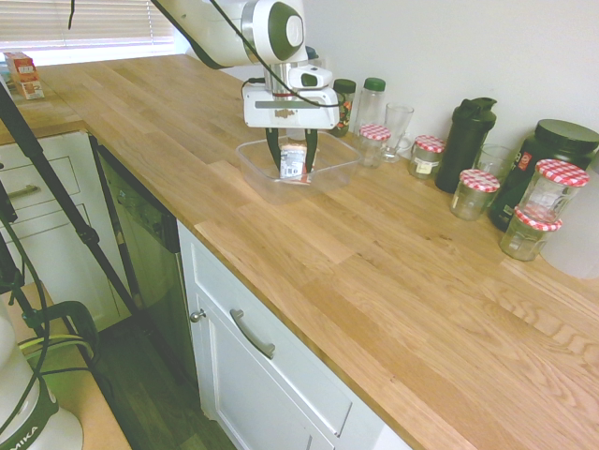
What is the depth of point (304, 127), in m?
0.739
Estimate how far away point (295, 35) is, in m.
0.592
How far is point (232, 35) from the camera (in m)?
0.573
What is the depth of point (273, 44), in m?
0.565
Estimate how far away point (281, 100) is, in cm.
72.3
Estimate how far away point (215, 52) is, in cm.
60.0
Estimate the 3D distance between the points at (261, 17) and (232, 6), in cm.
6.2
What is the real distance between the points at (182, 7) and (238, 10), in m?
0.092
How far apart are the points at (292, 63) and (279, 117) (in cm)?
11.1
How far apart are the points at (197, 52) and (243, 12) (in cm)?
10.3
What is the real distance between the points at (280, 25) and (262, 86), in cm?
18.7
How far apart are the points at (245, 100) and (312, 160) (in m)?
0.183
